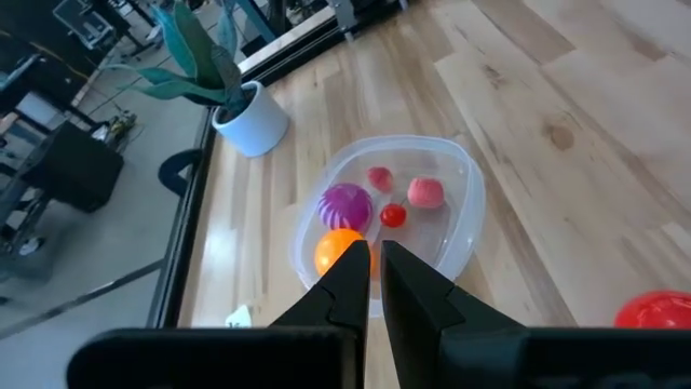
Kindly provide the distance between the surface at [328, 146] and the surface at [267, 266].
17 cm.

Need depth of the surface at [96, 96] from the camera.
396 cm.

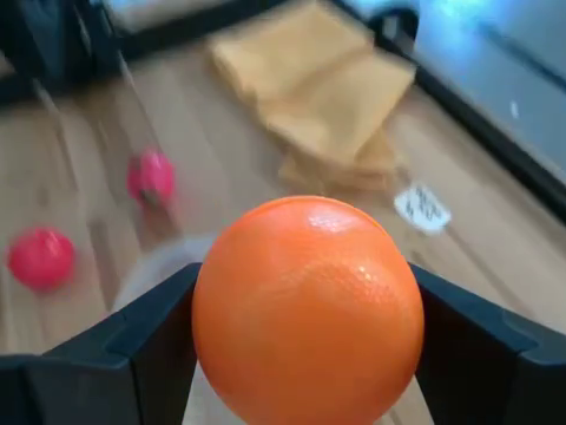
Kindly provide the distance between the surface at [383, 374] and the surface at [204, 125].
43 cm.

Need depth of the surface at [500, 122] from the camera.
43 cm.

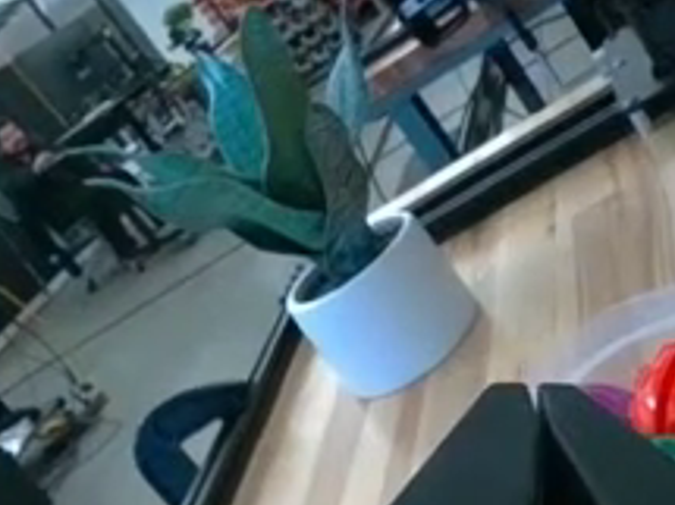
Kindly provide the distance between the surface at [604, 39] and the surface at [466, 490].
66 cm.

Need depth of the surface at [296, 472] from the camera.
59 cm.

